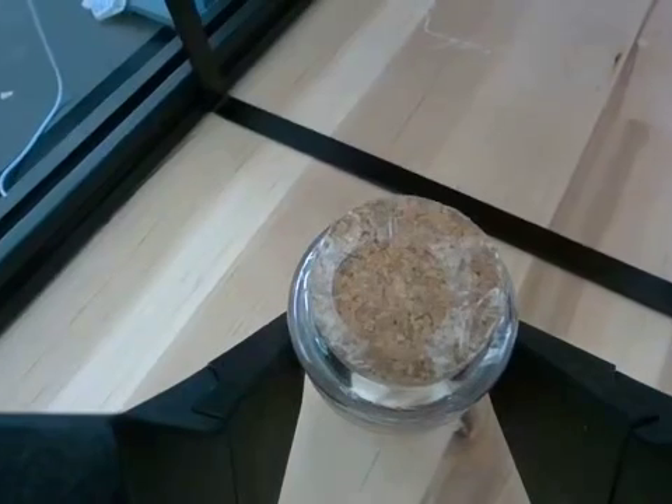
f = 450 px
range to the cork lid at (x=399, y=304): 7.6 centimeters.
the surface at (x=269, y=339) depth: 8.8 centimeters.
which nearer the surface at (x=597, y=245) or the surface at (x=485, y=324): The surface at (x=485, y=324).
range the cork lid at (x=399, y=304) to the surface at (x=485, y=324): 1.4 centimeters.
